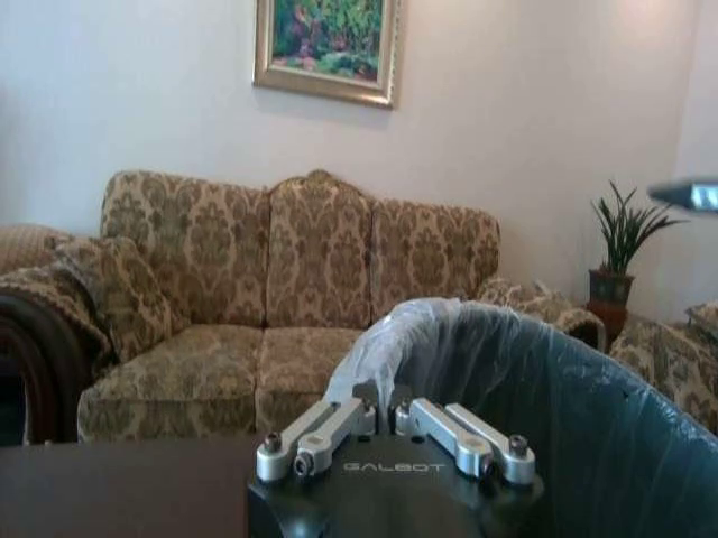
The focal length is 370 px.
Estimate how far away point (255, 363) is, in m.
1.448
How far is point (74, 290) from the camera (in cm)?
126.3
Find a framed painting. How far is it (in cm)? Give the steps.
Position in the image: (320, 47)
Edge pixels: (256, 46), (396, 54)
Apparent span = sqrt((396 - 256)**2 + (54 - 46)**2) = 140 px
Real span ~ 79.9 cm
Depth = focal length * real span / apparent span = 370 * 79.9 / 140 = 211.2 cm
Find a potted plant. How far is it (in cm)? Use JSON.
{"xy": [626, 226], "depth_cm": 239.8}
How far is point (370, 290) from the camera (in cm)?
194.3
